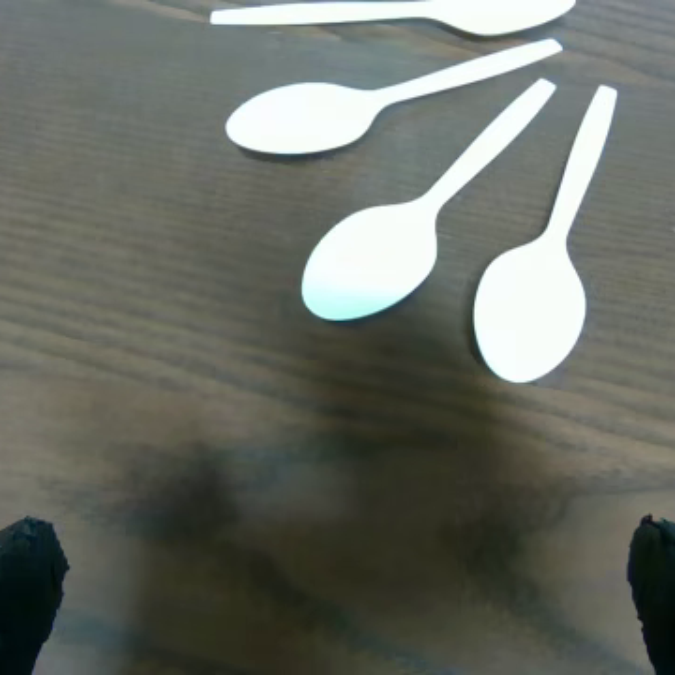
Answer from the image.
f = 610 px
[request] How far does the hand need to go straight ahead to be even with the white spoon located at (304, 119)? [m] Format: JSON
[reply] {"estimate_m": 0.190}
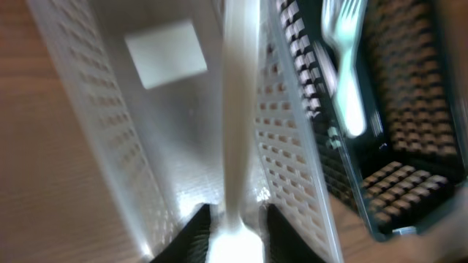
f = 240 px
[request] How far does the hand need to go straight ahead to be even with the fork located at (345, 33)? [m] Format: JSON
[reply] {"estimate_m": 0.183}
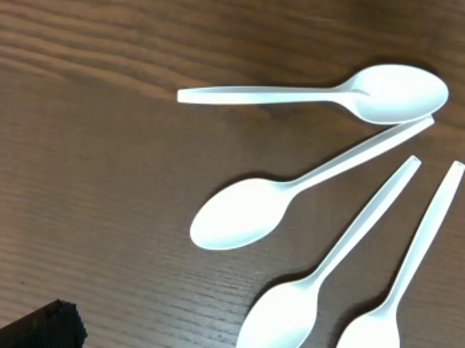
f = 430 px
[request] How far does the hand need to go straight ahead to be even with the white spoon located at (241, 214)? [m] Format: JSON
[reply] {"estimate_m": 0.159}
